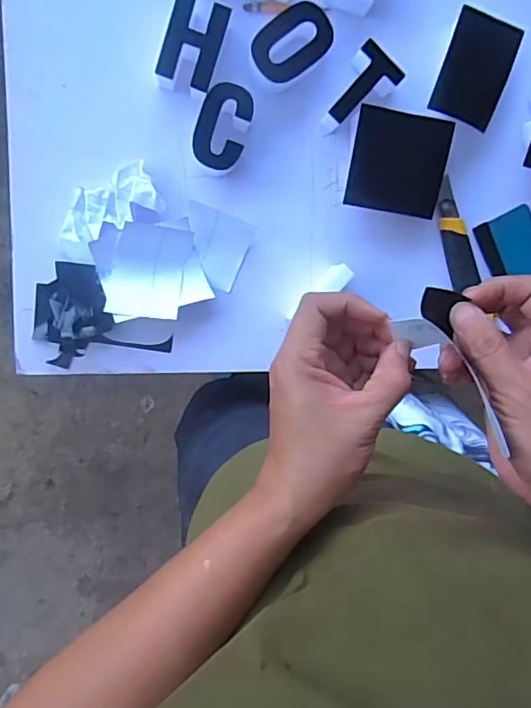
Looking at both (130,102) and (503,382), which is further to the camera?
(130,102)

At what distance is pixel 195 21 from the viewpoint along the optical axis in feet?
1.829

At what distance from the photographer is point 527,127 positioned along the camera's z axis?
616 mm

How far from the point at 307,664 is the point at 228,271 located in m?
0.420

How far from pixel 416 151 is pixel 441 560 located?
424 mm

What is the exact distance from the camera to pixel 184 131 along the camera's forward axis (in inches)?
22.71

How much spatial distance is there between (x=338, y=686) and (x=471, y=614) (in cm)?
8.2

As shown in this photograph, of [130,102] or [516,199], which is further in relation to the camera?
[516,199]

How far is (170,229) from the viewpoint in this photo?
1.857 feet

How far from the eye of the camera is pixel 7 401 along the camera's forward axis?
1333 millimetres

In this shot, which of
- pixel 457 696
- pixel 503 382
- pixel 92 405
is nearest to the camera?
pixel 457 696

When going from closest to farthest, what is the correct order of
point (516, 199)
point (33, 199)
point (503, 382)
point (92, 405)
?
point (503, 382), point (33, 199), point (516, 199), point (92, 405)

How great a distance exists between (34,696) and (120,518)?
1151 millimetres

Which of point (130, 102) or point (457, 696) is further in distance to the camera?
point (130, 102)

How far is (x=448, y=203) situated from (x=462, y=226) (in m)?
0.030

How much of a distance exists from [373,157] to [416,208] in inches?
2.84

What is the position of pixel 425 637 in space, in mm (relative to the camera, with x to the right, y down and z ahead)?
(78, 139, 272)

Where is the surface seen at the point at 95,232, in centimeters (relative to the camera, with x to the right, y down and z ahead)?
(-17.7, -12.7, 56.6)

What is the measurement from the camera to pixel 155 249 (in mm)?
573

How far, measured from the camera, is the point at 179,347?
0.604 m

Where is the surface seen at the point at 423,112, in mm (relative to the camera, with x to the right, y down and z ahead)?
(167, -256, 574)

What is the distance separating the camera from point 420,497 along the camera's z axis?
0.387 metres

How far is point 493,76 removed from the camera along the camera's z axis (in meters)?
0.569
